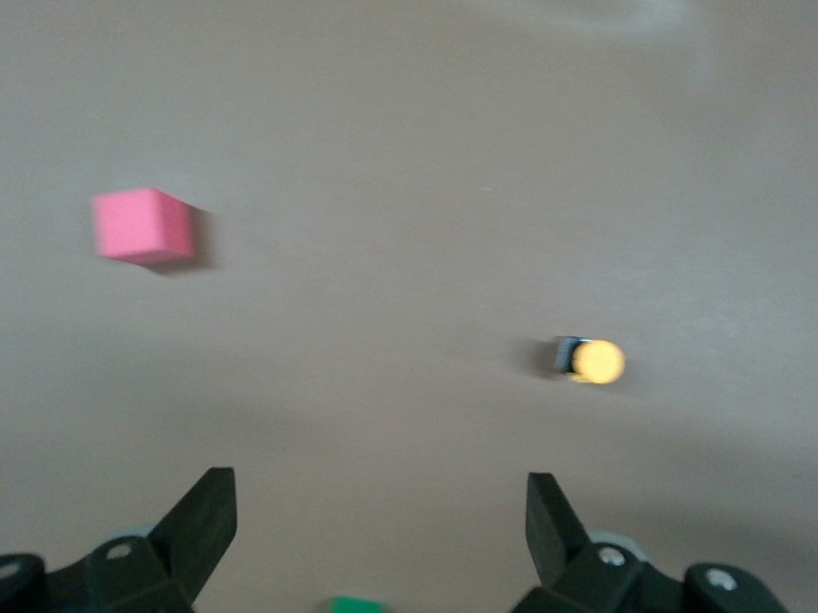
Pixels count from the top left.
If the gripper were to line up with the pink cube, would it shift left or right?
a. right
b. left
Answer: b. left
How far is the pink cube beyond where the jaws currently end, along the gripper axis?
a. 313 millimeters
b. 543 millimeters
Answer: a. 313 millimeters
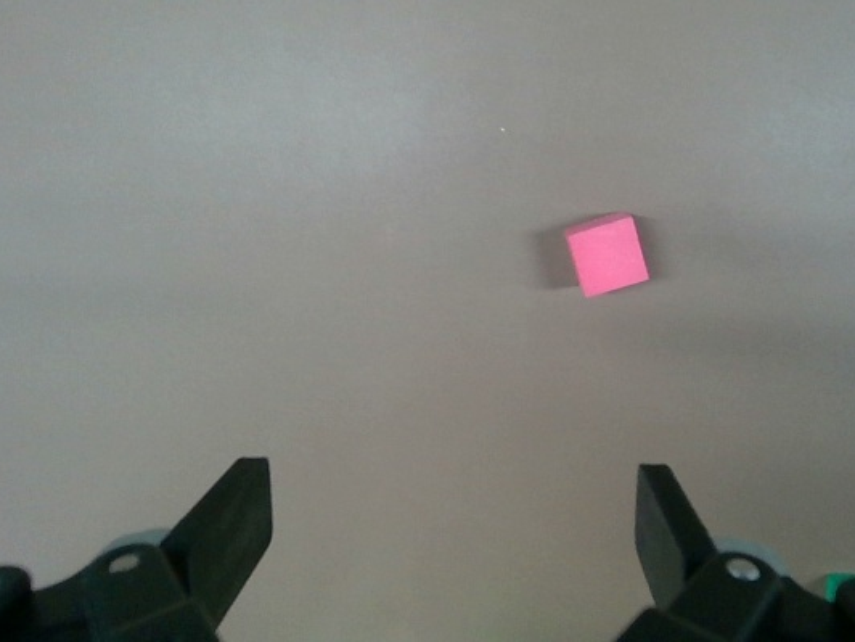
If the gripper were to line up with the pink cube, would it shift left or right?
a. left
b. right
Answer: b. right
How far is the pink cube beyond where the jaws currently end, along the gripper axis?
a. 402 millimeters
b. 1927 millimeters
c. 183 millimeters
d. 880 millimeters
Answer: a. 402 millimeters
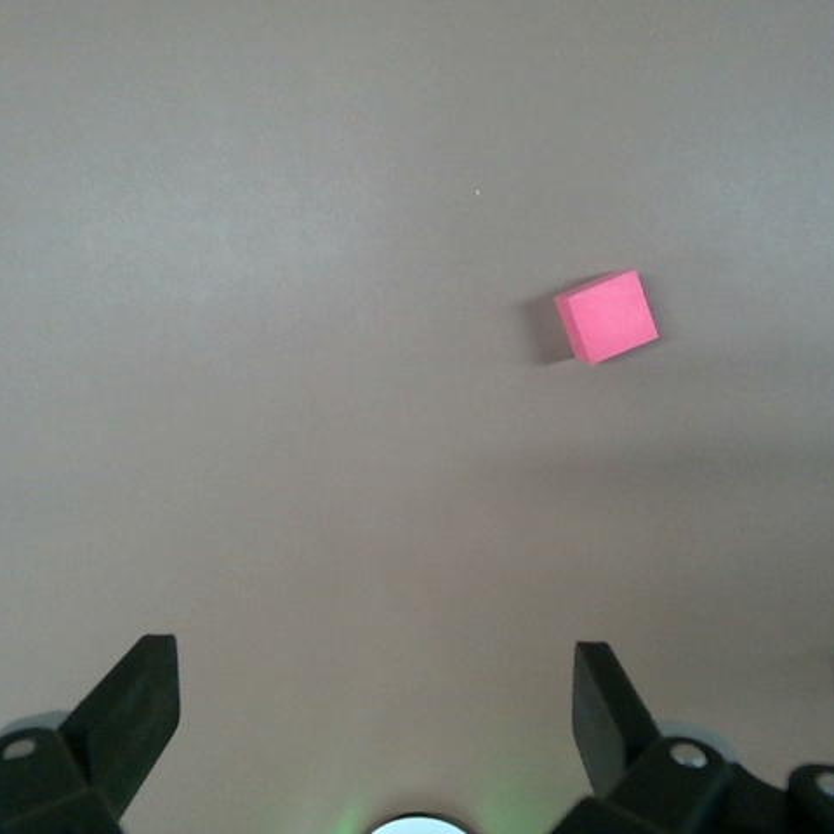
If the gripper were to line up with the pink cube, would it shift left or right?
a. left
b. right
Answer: b. right
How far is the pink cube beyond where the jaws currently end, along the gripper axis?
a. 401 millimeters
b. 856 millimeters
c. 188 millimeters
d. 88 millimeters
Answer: a. 401 millimeters
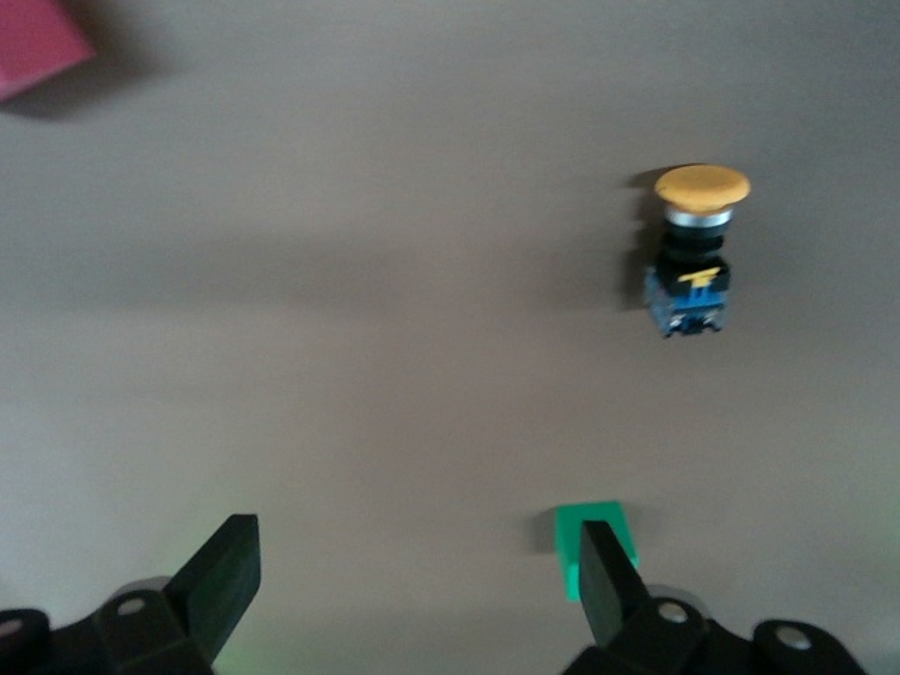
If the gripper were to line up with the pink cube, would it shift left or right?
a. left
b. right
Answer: a. left
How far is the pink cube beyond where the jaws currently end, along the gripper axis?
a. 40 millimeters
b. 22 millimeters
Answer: a. 40 millimeters
